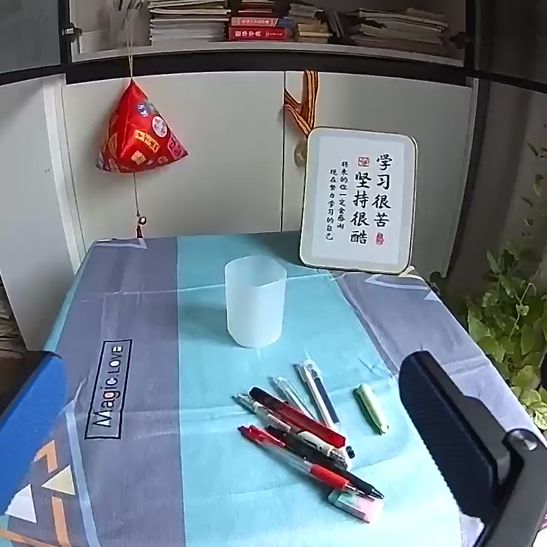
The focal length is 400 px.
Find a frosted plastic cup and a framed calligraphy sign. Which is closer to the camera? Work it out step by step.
Frosted plastic cup: at (256, 301), depth ≈ 46.0 cm
Framed calligraphy sign: at (360, 200), depth ≈ 64.4 cm
Compare the depths: 46.0 < 64.4
Answer: frosted plastic cup
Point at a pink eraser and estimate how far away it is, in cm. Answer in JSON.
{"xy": [357, 505], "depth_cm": 27.8}
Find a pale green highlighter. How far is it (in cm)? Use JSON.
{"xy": [373, 406], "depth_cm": 38.2}
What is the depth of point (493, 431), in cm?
6.8
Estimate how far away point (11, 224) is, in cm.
88.8
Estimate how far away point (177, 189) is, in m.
0.943
